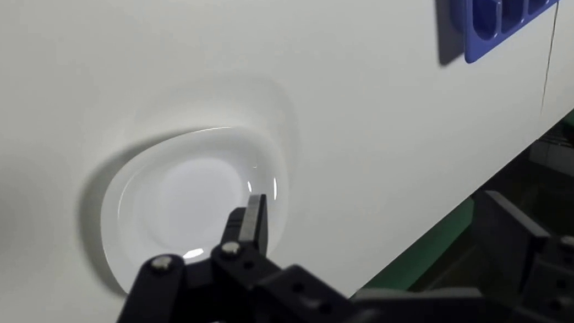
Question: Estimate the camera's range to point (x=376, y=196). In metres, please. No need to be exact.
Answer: about 0.63 m

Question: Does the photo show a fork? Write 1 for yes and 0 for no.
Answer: 0

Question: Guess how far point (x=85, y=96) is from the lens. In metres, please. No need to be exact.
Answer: about 0.34 m

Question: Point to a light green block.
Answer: not found

